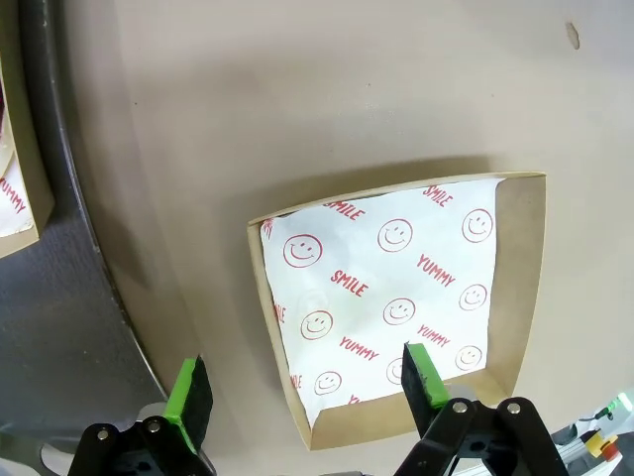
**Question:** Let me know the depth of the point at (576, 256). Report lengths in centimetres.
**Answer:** Estimated at 18.9 cm.

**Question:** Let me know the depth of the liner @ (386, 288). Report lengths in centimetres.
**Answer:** Estimated at 18.2 cm.

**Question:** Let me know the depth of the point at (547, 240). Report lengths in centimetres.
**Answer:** Estimated at 18.2 cm.

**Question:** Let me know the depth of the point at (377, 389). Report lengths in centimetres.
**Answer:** Estimated at 20.9 cm.

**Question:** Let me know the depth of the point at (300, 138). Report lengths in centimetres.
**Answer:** Estimated at 15.0 cm.

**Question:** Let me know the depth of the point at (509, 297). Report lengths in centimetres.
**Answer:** Estimated at 18.0 cm.

